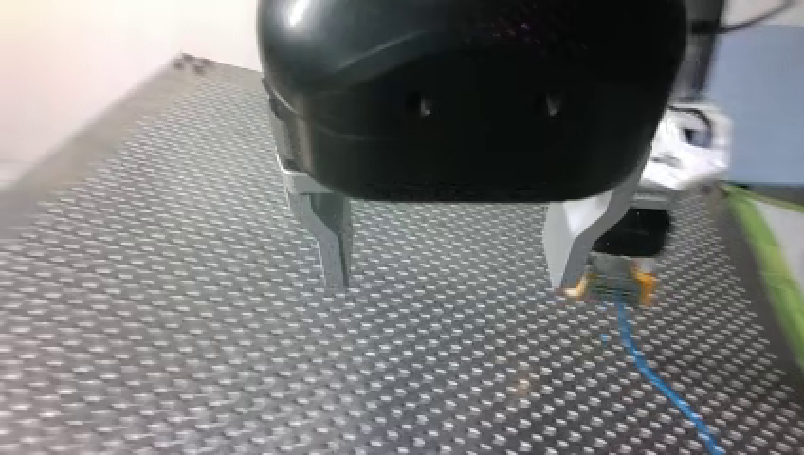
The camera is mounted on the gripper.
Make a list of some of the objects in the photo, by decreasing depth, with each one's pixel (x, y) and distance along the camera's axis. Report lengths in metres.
1. blue panel: [757, 78]; 1.008 m
2. green strip: [785, 294]; 0.652 m

